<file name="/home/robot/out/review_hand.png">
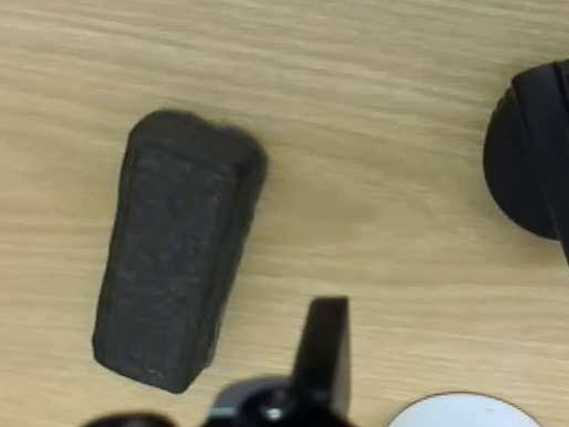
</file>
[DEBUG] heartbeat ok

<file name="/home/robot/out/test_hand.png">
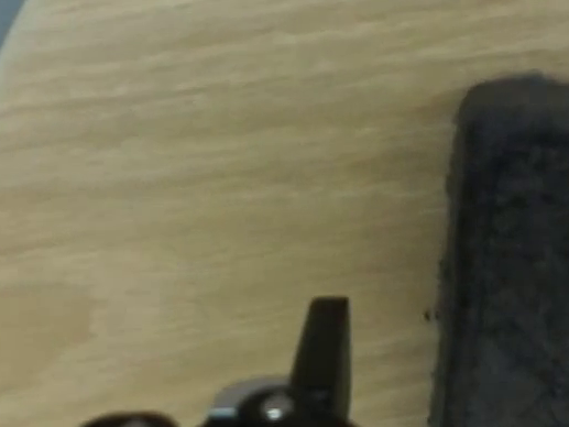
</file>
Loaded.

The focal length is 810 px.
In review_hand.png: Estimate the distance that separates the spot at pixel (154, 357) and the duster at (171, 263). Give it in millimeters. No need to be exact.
Around 49 millimetres, point to point.
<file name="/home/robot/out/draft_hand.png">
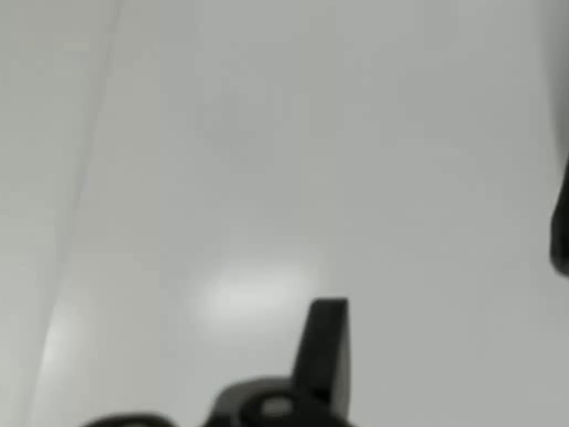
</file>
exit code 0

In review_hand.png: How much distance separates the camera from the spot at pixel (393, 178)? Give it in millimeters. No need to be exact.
The camera is 332 millimetres from the spot at pixel (393, 178).
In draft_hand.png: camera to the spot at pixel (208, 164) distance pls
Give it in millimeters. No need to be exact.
Estimated at 304 millimetres.
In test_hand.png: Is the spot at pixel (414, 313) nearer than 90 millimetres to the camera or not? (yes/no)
No.
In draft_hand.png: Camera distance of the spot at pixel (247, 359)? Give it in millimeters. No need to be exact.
Estimated at 294 millimetres.
